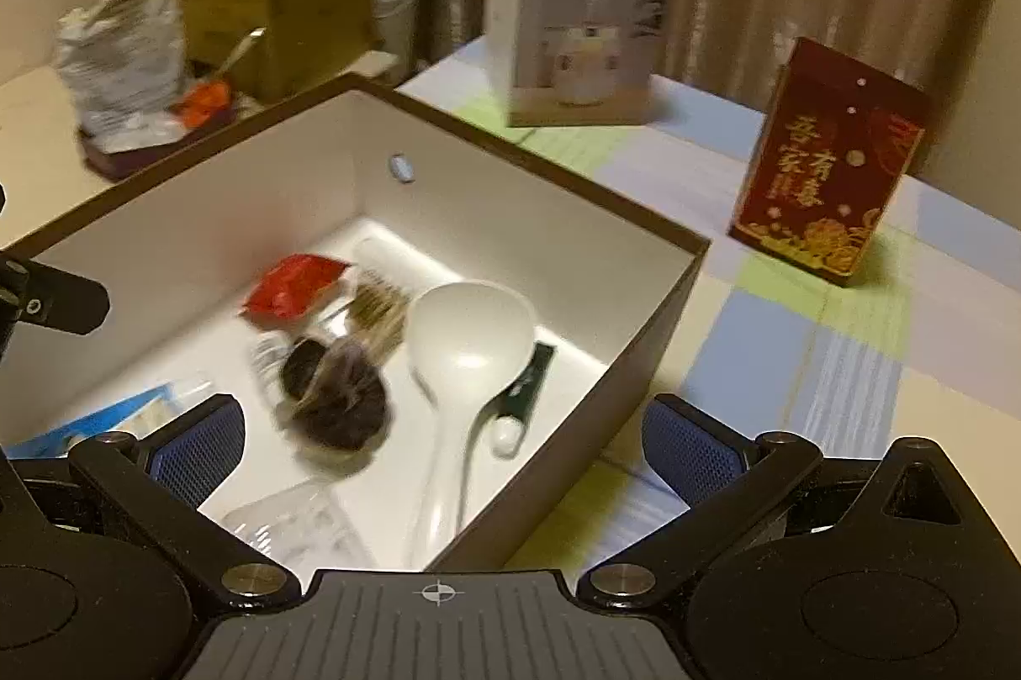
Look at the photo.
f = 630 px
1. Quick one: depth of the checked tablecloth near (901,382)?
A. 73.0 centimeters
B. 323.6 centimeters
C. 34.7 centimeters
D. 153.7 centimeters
C. 34.7 centimeters
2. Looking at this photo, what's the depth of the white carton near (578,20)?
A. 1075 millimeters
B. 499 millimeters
B. 499 millimeters
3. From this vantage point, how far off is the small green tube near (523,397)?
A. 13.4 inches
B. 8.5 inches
A. 13.4 inches
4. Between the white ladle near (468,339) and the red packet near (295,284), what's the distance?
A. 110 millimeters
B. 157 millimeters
A. 110 millimeters
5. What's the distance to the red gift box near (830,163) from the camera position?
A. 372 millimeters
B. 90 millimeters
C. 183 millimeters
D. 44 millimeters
A. 372 millimeters
